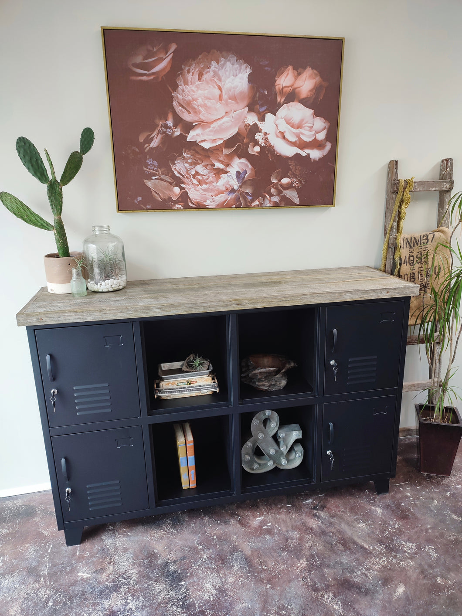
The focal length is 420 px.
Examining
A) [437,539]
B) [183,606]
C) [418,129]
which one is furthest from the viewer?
[418,129]

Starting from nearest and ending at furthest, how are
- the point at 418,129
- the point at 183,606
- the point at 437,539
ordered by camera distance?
the point at 183,606, the point at 437,539, the point at 418,129

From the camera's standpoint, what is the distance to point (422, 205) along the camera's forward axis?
2277mm

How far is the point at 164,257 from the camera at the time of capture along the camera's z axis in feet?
6.80

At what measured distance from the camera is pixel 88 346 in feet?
5.44

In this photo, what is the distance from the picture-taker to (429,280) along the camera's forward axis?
7.56 ft

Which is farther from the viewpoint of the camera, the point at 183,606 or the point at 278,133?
the point at 278,133

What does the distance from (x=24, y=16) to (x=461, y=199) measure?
82.5 inches

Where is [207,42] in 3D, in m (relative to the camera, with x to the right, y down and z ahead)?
(-0.10, -1.16, 1.83)

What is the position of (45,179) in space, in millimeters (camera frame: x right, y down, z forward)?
(-756, -526, 1721)

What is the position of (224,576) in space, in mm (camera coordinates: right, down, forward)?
(-25, 1066, 1669)

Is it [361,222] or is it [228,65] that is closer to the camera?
[228,65]

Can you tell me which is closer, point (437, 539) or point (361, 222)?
point (437, 539)

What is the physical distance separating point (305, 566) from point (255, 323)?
3.60ft

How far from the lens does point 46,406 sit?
5.49 feet

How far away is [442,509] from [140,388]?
1544 mm

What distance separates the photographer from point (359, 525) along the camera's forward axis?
1923 mm

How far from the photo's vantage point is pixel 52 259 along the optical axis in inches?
68.4

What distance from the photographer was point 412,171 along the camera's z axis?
7.27ft

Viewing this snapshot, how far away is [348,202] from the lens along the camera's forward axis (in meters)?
2.19

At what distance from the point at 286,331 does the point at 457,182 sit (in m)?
1.24

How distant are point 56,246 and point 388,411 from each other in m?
1.75

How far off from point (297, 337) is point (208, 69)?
4.28ft
